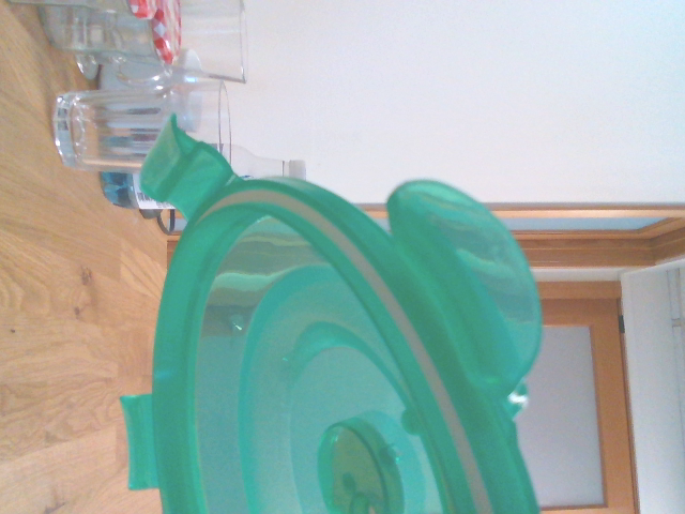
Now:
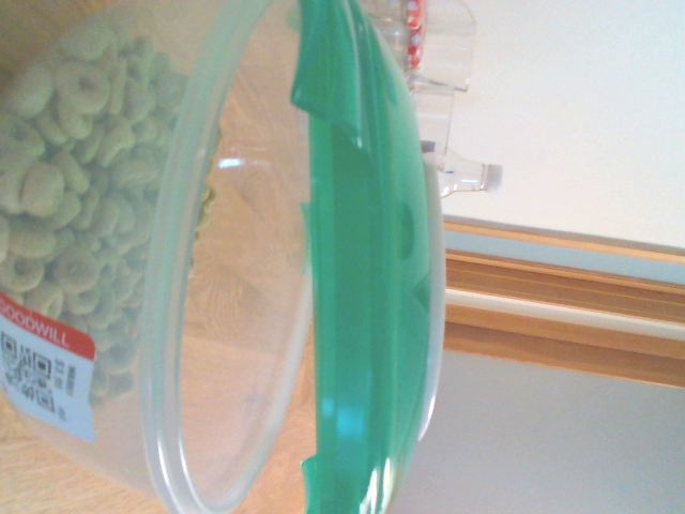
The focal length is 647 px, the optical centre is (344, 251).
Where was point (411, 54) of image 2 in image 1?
[159, 47]
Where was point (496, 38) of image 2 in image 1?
[271, 16]
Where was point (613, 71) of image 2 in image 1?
[404, 42]
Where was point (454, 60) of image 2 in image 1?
[223, 47]
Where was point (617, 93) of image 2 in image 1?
[412, 65]
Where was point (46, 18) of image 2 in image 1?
out of view
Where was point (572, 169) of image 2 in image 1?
[386, 147]
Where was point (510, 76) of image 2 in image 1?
[298, 57]
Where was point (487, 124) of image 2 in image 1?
[288, 111]
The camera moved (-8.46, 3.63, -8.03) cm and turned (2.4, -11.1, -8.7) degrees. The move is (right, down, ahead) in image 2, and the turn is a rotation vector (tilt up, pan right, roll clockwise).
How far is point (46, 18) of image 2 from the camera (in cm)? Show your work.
In image 1: out of view, so can't triangulate
Depth by eye ≈ 22.8 cm
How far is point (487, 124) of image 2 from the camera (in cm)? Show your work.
In image 1: (288, 111)
Lens distortion: small
Without the rotation = (288, 111) rotated by (-2.4, 11.1, 8.7) degrees = (433, 141)
Shift in x = 433 - 487 = -54 px
Pixels from centre = 433 - 344 = 89 px
Depth = (focal length · move right - pixels from centre · move ahead) / shift = (647 · (-8.46) - 89 · (-8.03)) / (-54) = (-5473.62 - (-714.67)) / (-54) = -4758.95 / (-54) = 88.1 cm
